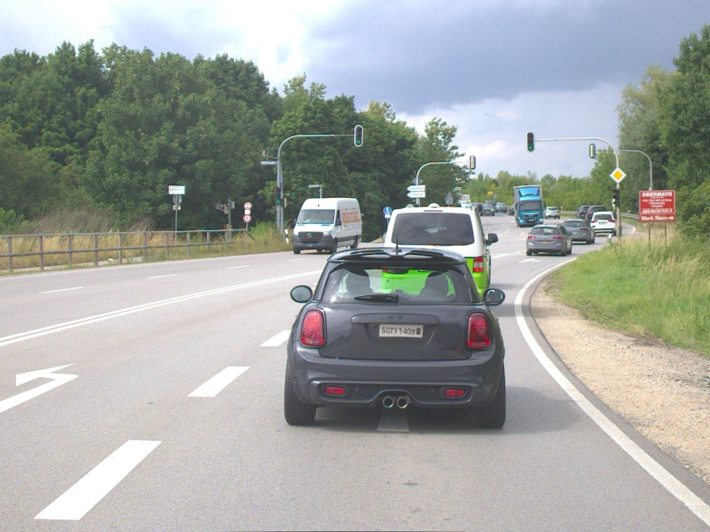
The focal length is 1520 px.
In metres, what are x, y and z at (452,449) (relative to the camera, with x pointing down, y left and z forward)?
(1.31, -0.70, 10.88)

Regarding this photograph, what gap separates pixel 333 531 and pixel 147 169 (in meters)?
71.3

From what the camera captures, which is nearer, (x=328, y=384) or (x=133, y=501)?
(x=133, y=501)

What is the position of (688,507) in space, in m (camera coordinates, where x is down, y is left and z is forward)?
(1.37, -1.90, 8.69)

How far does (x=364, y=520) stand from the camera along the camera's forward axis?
323 inches

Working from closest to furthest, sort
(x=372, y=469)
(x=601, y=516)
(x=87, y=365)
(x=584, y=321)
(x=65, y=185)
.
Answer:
1. (x=601, y=516)
2. (x=372, y=469)
3. (x=87, y=365)
4. (x=584, y=321)
5. (x=65, y=185)

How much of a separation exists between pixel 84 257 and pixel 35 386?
37941 millimetres

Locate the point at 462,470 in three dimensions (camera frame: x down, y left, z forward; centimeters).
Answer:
(133, -70, 997)

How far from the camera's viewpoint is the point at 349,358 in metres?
11.3

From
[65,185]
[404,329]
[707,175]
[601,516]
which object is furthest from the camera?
[65,185]

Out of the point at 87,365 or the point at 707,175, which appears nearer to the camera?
the point at 87,365

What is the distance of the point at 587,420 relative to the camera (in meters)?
12.7

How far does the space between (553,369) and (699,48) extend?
55307 mm

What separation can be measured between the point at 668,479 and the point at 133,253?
159ft

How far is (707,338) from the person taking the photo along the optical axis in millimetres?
22929

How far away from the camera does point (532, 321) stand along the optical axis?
82.7ft

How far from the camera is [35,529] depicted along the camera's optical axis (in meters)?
7.93

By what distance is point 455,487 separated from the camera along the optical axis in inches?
368

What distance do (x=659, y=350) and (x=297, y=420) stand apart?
10289 mm

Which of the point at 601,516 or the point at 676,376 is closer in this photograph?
the point at 601,516

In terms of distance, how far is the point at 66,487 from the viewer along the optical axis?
9089 millimetres

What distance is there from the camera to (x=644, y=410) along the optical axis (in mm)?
14081

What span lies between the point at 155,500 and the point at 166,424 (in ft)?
11.0
